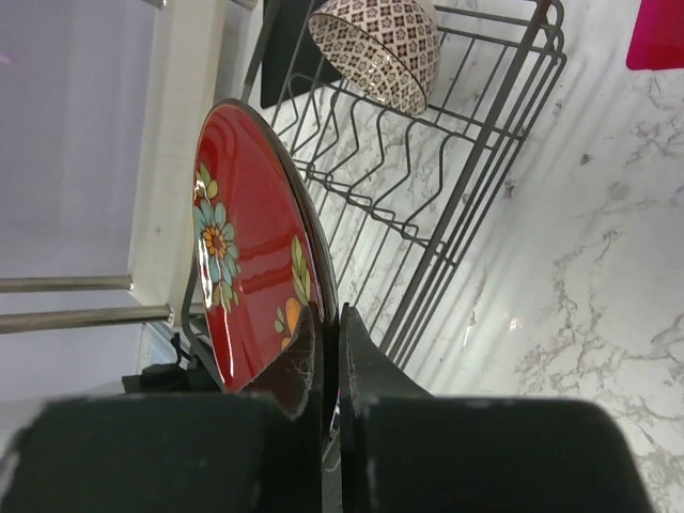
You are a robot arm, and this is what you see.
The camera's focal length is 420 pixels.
nearest to cam (the spot at pixel (594, 315)|the spot at pixel (122, 337)): The spot at pixel (594, 315)
nearest to cam (the spot at pixel (169, 333)|the spot at pixel (490, 422)): The spot at pixel (490, 422)
estimated depth of the spot at pixel (631, 434): 27.4 cm
depth at the spot at pixel (666, 481): 26.2 cm
the spot at pixel (561, 262) camera distance: 30.6 cm
the spot at pixel (169, 333) / the spot at pixel (490, 422) distance: 78.3 cm
